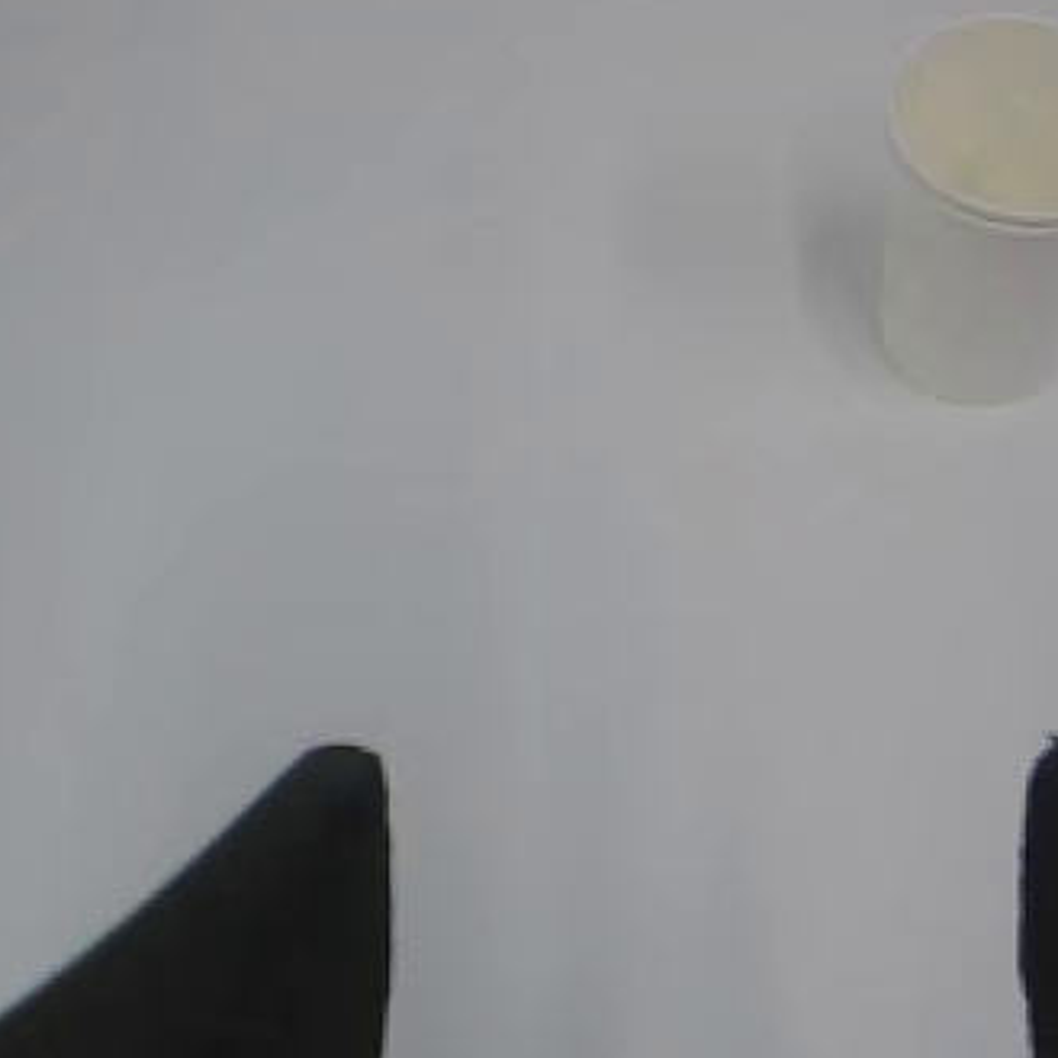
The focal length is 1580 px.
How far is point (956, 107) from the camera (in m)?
0.425
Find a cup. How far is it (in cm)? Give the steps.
Position in the image: (1024, 127)
Opposite edges: (1010, 399), (1029, 20)
Size in the image = √((1029 − 1010)² + (399 − 20)²) = 379 px
True size ≈ 10.3 cm
Distance from the camera = focal length × true size / size in the image = 1580 × 10.3 / 379 = 42.9 cm
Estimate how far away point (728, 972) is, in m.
0.346
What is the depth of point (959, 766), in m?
0.378
